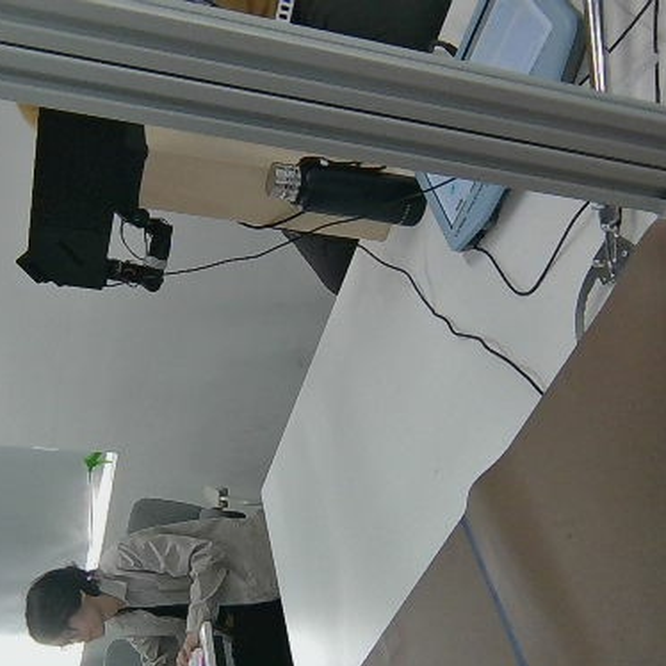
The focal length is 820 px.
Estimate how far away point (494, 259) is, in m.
0.998
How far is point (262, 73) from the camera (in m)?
0.450
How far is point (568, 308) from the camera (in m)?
0.858
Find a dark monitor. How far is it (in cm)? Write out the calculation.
Location: (68, 155)
Edges: (33, 194), (133, 208)
Span in the image = sqrt((133 - 33)^2 + (208 - 194)^2) = 101 px
Real span ≈ 14.3 cm
Distance = focal length * real span / span in the image = 820 * 14.3 / 101 = 116.1 cm
